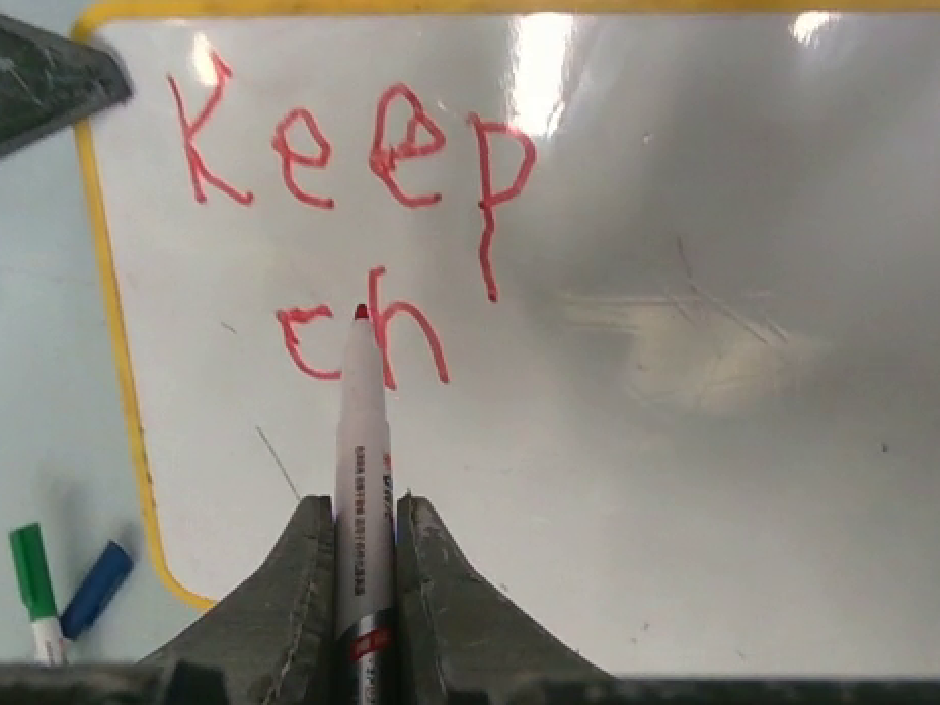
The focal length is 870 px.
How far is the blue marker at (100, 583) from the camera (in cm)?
34.6
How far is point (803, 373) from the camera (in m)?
0.23
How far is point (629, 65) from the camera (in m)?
0.21
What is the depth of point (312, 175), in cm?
24.4
